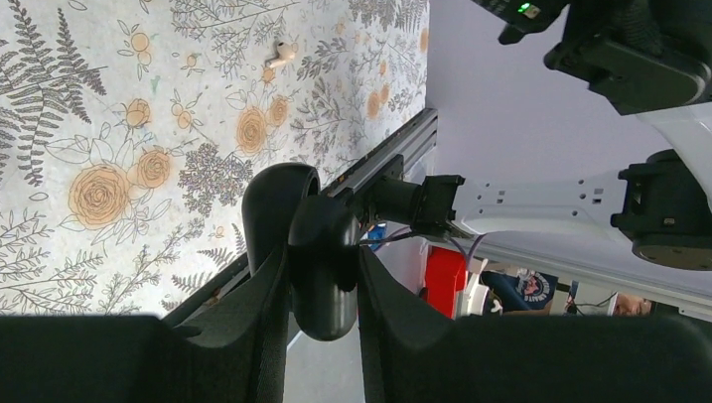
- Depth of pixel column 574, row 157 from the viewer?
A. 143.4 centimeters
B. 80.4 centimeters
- B.
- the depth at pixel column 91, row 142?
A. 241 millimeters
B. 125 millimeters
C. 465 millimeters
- A.
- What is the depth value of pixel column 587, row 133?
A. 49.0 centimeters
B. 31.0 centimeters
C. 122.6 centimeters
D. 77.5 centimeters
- D.
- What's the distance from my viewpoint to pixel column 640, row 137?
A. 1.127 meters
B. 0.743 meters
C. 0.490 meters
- B.
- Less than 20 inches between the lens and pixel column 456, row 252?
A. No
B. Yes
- A.
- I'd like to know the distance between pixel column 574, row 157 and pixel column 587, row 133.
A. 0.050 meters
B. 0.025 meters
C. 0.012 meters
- A.
